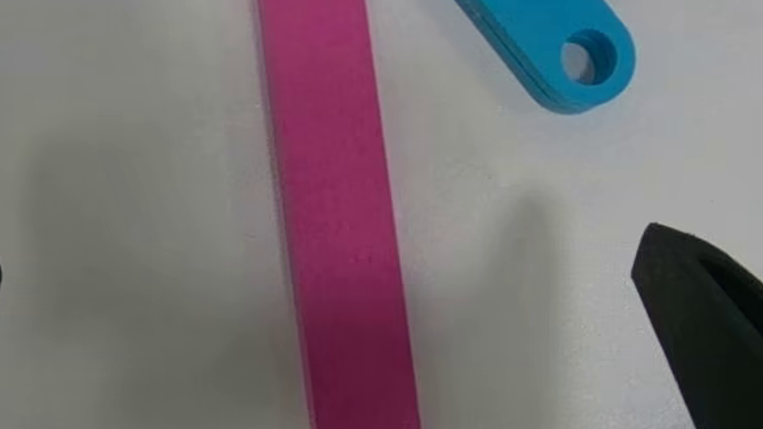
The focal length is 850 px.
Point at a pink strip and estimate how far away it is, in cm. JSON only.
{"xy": [314, 28], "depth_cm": 14.3}
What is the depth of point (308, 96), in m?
0.142
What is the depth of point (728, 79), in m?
0.156
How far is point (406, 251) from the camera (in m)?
0.149
